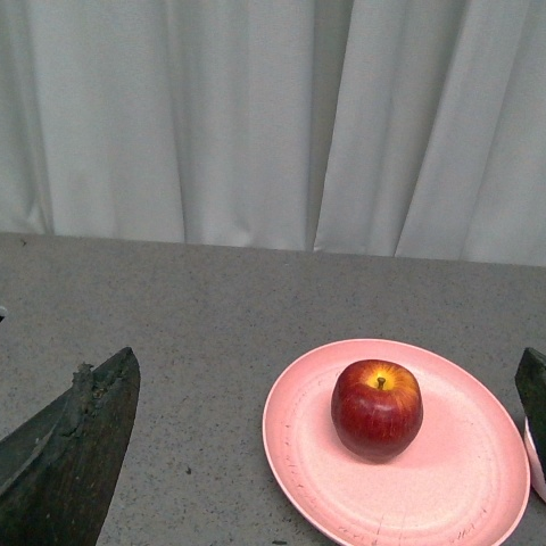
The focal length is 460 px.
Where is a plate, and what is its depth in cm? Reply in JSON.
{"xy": [457, 486], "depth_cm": 37.9}
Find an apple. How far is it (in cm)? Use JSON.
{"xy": [377, 406], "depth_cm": 35.7}
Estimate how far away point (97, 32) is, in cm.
55.1
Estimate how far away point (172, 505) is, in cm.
35.9
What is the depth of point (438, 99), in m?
0.583
